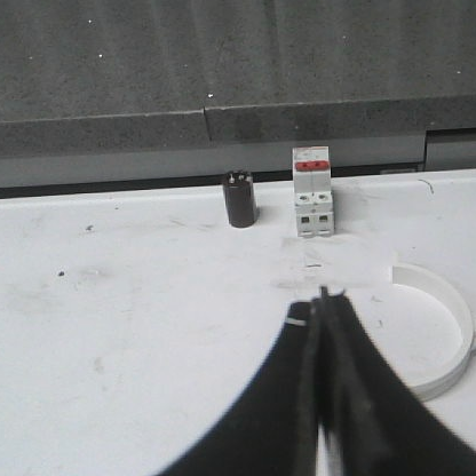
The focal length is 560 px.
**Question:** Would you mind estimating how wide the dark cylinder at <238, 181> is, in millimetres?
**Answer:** 26

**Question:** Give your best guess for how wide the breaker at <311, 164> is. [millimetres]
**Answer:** 34

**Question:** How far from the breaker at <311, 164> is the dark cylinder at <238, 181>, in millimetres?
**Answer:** 74

